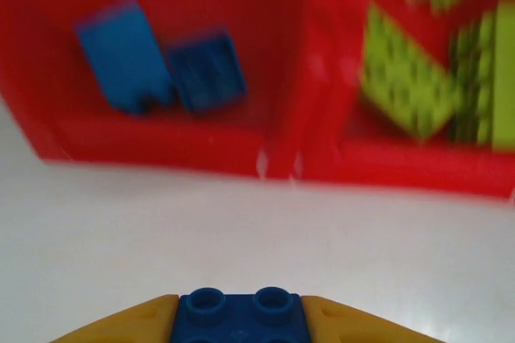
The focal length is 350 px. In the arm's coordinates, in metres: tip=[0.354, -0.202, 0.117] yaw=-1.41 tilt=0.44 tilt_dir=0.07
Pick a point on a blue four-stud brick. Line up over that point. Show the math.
Blue four-stud brick: at (239, 332)
Going straight down, the gripper lands at: (240, 314)
Gap right in the image ≈ -0.001 m
Gap up in the image ≈ 0.005 m (as if seen from straight overhead; perspective puts the point's pixel below the landing spot)
Image right, in the arm's axes = (cos(yaw), sin(yaw)) = (cos(-1.41), sin(-1.41)) = (0.160, -0.987)
Image up, in the arm's axes = (-sin(yaw), cos(yaw)) = (0.987, 0.160)
Move = gap right · image right + gap up · image up = -0.001 · (0.160, -0.987) + 0.005 · (0.987, 0.160) = (0.005, 0.002) m
New position = tip + move = (0.354, -0.202) + (0.005, 0.002) = (0.359, -0.200) m
Length of the move = √(0.005² + 0.002²) = 0.005 m
Lined up already (within 0.02 m)? 0.005 < 0.02, so yes
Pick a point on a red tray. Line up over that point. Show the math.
Red tray: at (173, 148)
Going straight down, the gripper lands at: (240, 314)
Gap right in the image ≈ -0.026 m
Gap up in the image ≈ 0.052 m
Image right, in the arm's axes = (cos(yaw), sin(yaw)) = (cos(-1.41), sin(-1.41)) = (0.160, -0.987)
Image up, in the arm's axes = (-sin(yaw), cos(yaw)) = (0.987, 0.160)
Move = gap right · image right + gap up · image up = -0.026 · (0.160, -0.987) + 0.052 · (0.987, 0.160) = (0.047, 0.034) m
New position = tip + move = (0.354, -0.202) + (0.047, 0.034) = (0.401, -0.168) m
Length of the move = √(0.047² + 0.034²) = 0.058 m
Lined up already (within 0.02 m)? 0.058 ≥ 0.02, so no
